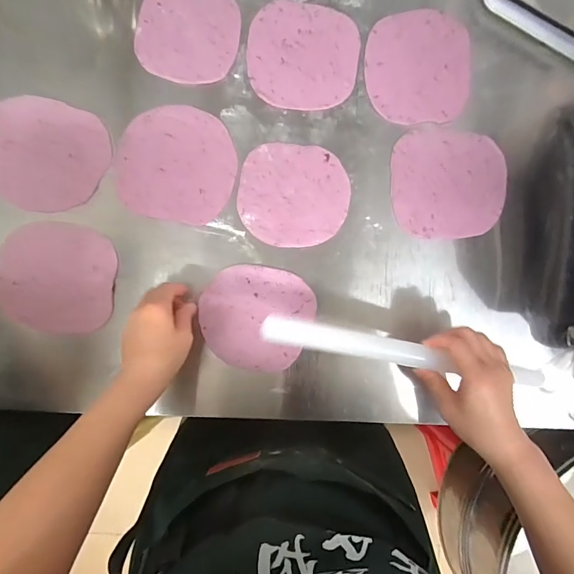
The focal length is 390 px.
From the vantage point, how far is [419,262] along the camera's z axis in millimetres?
498

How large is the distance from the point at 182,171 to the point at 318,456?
1.262ft

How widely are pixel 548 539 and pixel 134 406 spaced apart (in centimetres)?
37.3

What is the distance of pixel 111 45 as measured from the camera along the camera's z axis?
1.681 ft

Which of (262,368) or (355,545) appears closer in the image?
(355,545)

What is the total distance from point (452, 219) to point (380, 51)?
0.229 meters

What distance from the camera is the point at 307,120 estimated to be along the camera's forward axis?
0.498 meters

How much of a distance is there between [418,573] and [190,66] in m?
0.562

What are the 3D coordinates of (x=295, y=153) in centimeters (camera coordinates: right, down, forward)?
(1.0, -16.8, 49.4)

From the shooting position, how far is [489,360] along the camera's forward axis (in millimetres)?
387

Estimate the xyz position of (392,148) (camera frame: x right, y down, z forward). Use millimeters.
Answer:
(133, -175, 493)

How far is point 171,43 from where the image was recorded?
49.4 cm

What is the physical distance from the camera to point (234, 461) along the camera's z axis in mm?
458

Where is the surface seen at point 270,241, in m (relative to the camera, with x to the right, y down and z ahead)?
(-0.021, -0.057, 0.491)

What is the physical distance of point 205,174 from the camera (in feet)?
1.619

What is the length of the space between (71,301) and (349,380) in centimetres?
36.4

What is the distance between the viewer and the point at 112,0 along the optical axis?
0.530m

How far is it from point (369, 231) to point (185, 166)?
0.805ft

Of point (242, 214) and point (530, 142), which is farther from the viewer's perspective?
point (530, 142)

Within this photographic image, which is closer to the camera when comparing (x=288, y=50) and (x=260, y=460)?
(x=260, y=460)

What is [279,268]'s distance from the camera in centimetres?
49.1

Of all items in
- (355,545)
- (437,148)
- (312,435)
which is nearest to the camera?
(355,545)

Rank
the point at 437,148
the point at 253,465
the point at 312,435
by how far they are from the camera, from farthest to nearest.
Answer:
the point at 312,435 > the point at 437,148 > the point at 253,465
